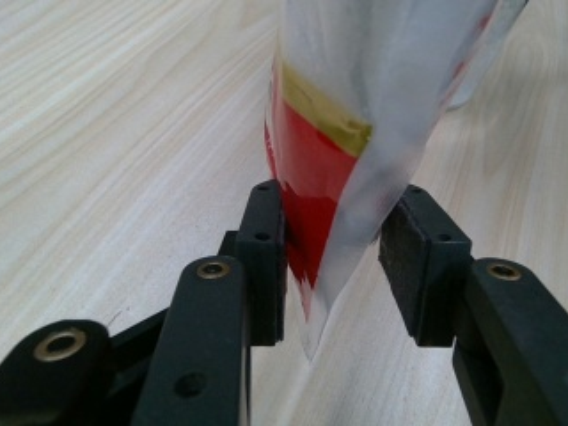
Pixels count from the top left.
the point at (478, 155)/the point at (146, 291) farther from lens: The point at (478, 155)
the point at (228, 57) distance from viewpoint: 9.3 in
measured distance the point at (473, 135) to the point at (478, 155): 0.6 in
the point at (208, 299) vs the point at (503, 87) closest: The point at (208, 299)
